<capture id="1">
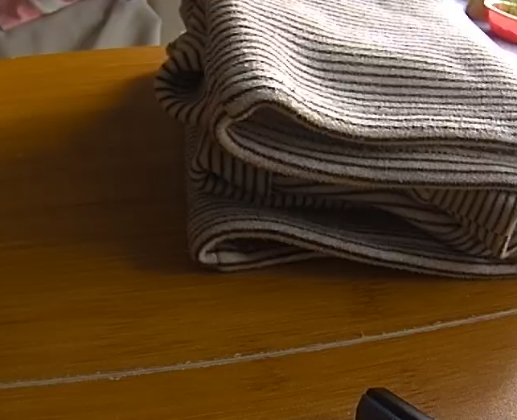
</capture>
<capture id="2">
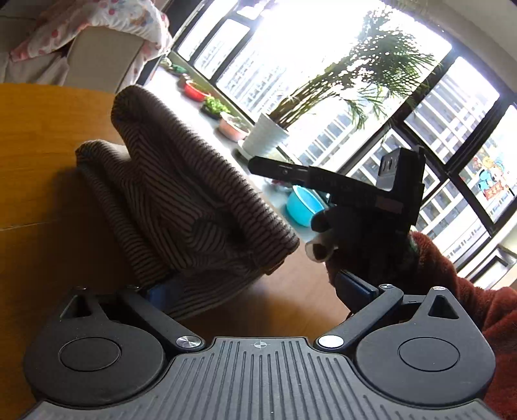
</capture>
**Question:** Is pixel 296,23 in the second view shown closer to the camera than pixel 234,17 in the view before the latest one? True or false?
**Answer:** False.

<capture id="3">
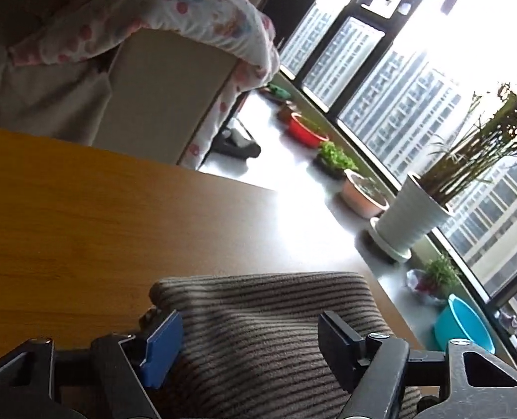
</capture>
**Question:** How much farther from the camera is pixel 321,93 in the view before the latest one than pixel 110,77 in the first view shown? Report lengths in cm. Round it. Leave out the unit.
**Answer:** 142

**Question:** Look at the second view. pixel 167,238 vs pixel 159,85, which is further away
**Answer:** pixel 159,85

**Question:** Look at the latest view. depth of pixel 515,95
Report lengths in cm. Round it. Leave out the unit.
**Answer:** 158

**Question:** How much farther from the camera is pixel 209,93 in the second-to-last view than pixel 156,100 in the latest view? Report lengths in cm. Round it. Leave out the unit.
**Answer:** 190

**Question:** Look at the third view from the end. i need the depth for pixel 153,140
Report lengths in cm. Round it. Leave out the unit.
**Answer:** 28

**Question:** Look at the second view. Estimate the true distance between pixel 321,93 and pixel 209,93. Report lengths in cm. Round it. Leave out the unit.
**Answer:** 148

